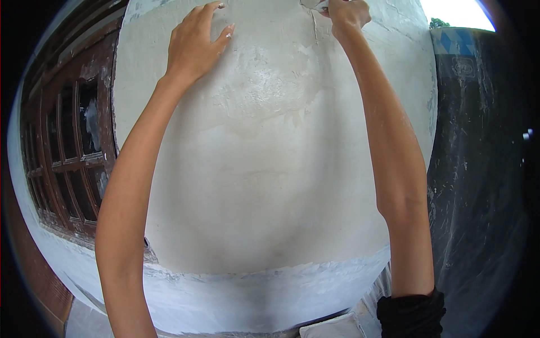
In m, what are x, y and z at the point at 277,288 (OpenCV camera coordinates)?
(0.025, 0.381, 0.480)

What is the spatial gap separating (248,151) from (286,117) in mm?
91

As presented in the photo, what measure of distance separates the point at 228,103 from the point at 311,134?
0.162 metres

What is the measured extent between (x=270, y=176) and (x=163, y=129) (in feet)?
0.686

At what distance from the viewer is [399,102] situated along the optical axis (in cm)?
14.4

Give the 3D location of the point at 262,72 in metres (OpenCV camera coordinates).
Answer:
(-0.012, -0.170, 0.257)

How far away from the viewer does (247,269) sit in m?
0.418

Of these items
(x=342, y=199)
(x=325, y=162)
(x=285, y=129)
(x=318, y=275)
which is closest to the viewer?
(x=285, y=129)

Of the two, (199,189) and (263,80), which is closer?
(263,80)

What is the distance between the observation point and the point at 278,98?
10.97 inches

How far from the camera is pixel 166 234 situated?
13.17 inches

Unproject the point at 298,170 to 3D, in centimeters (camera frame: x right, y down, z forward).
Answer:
(5.7, -0.5, 33.5)

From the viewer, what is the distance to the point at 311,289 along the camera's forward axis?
0.522m

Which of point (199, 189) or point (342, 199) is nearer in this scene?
point (199, 189)

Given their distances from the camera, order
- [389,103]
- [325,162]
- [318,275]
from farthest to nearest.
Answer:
[318,275], [325,162], [389,103]

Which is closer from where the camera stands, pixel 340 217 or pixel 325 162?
pixel 325 162

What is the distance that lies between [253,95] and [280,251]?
36.5 centimetres

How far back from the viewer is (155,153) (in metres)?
0.167

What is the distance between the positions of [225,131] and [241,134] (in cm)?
2.9

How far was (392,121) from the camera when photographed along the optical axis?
5.87 inches

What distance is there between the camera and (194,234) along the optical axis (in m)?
0.345

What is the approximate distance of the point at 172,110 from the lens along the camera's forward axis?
0.578 ft

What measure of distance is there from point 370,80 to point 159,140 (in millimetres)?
260
